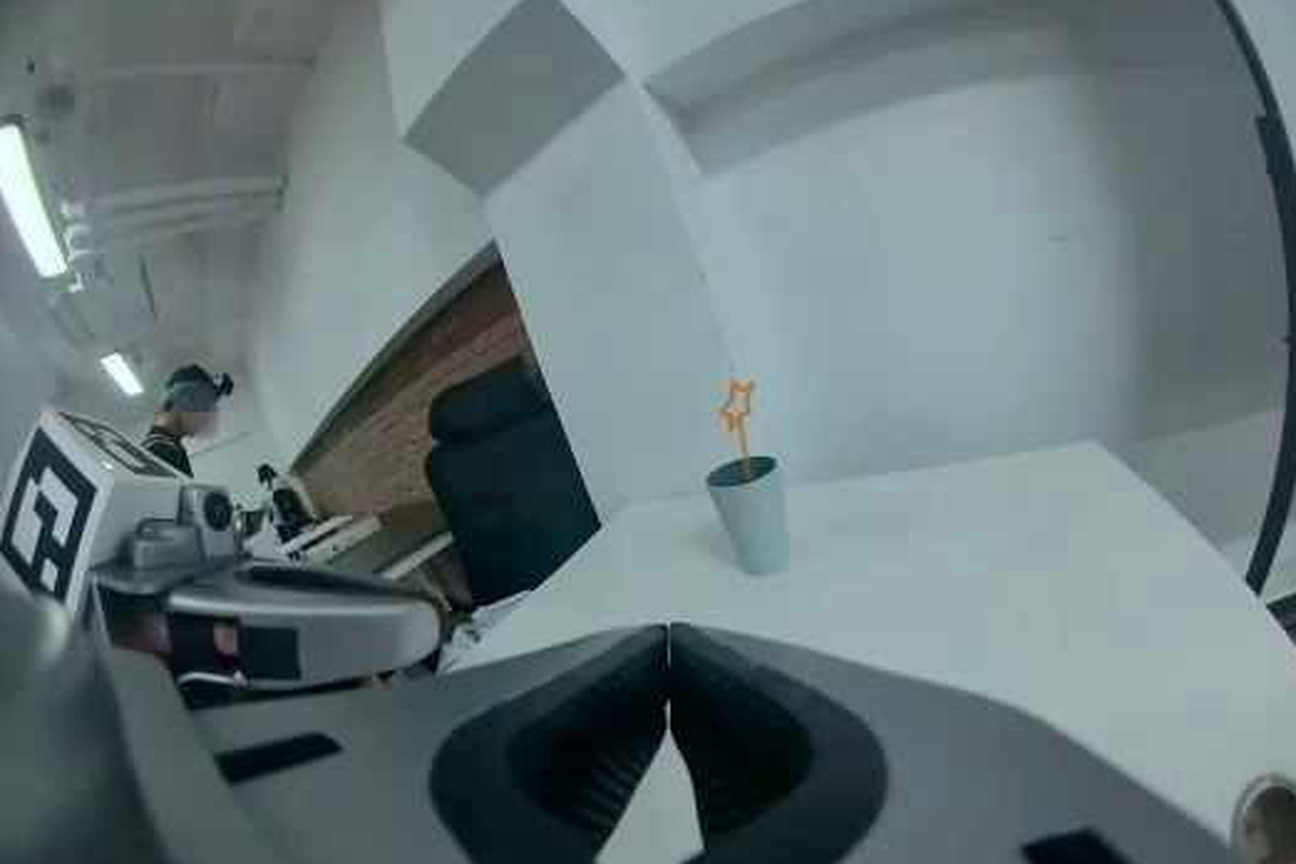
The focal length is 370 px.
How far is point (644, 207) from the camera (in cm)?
52.5
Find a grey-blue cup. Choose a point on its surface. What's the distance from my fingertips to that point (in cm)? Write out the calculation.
Where the fingertips would meet: at (649, 623), depth ≈ 10.7 cm
Grey-blue cup: at (751, 512), depth ≈ 36.3 cm
Ahead = object depth - fingertip depth = 36.3 - 10.7 = 25.6 cm
Right of the fingertips ≈ 8.5 cm
Down from the fingertips ≈ 1.1 cm
Distance = √(ahead² + right² + down²) = √(25.6² + 8.5² + 1.1²) = 27.0 cm
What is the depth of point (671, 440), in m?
0.661
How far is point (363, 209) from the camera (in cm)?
91.9
